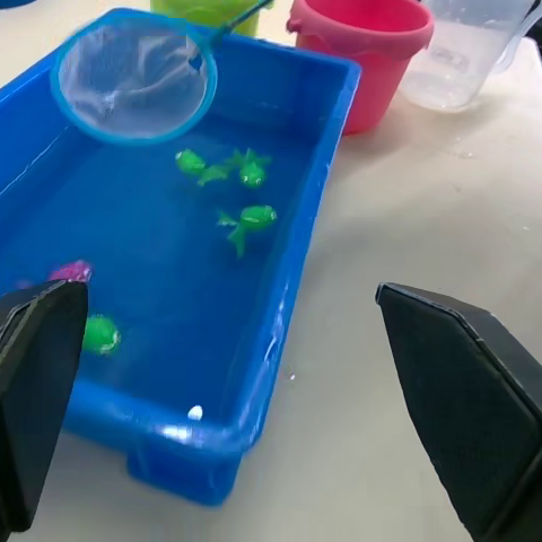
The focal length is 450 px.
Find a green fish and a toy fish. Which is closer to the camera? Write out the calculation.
Green fish: at (103, 338), depth ~ 20.5 cm
Toy fish: at (191, 164), depth ~ 29.2 cm
Compare the depths: 20.5 < 29.2
Closer: green fish
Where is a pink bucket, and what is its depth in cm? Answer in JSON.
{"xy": [378, 34], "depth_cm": 31.5}
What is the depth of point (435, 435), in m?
0.076
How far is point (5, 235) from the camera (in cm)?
24.5
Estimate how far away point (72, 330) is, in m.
0.087
